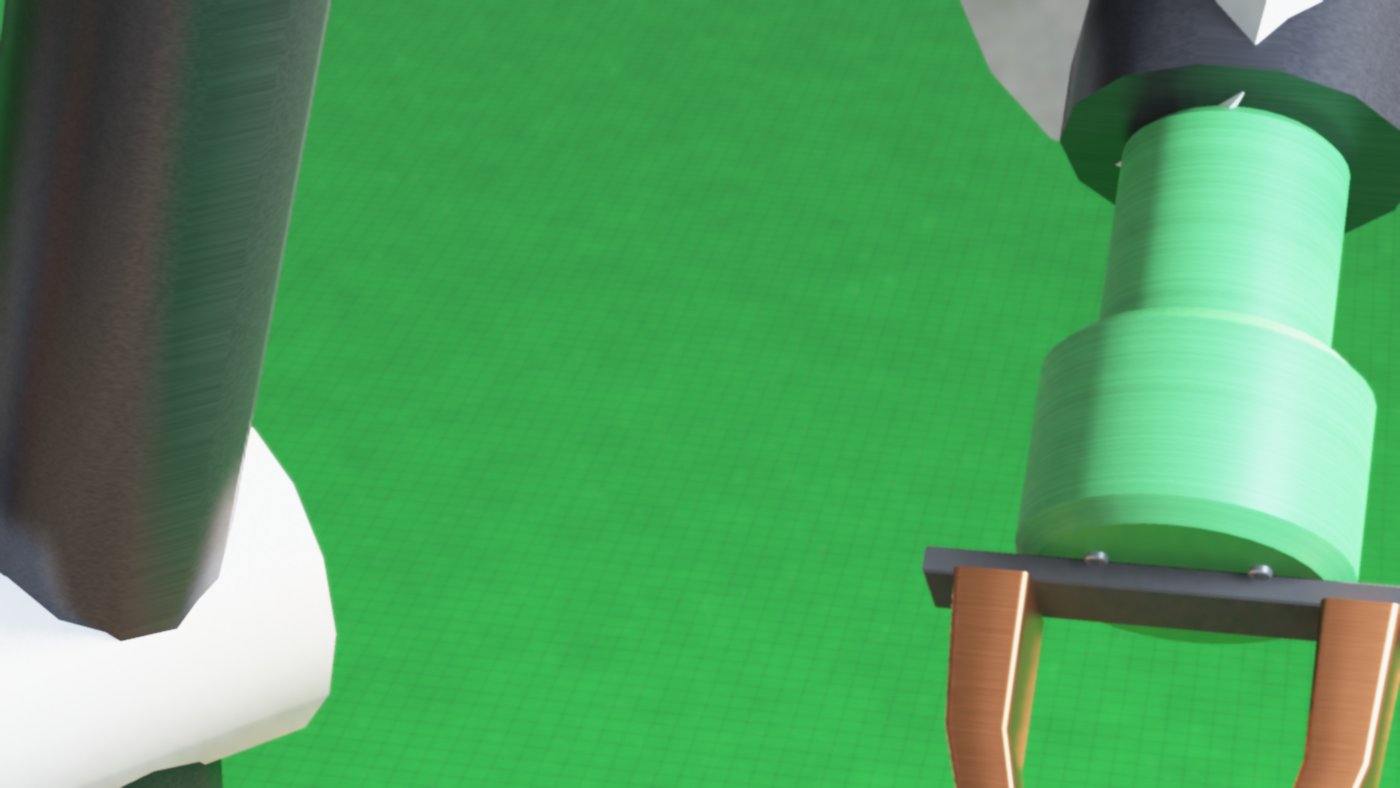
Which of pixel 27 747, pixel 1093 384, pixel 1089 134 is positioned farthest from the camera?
pixel 27 747

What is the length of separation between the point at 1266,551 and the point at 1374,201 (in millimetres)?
111

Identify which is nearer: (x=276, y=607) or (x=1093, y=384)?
(x=1093, y=384)

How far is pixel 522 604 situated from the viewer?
2.663 m

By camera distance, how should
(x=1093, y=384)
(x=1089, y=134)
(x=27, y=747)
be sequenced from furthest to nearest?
(x=27, y=747), (x=1089, y=134), (x=1093, y=384)

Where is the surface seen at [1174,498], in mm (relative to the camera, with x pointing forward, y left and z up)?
(710, -96, -21)

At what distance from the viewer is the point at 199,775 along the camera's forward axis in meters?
1.019

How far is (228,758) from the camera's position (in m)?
2.461

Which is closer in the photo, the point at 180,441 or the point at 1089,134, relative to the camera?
the point at 1089,134

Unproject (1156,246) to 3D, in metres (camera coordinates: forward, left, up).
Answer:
(0.751, -0.098, 0.032)

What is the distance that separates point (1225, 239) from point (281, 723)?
1.269 feet

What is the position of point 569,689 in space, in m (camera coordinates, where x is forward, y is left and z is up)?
(2.551, 0.095, -0.215)

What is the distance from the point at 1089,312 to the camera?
315.5 cm

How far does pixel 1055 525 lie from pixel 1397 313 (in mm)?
2498

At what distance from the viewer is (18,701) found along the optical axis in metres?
0.952

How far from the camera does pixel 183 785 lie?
3.327 ft

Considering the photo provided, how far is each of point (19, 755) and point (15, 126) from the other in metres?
0.187

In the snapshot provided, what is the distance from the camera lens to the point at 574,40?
3777mm

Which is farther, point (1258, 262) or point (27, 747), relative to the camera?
point (27, 747)

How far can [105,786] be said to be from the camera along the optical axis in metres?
0.991

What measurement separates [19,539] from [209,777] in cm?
11.7

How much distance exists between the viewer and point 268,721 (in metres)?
1.017

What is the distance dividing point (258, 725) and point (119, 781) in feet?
0.147
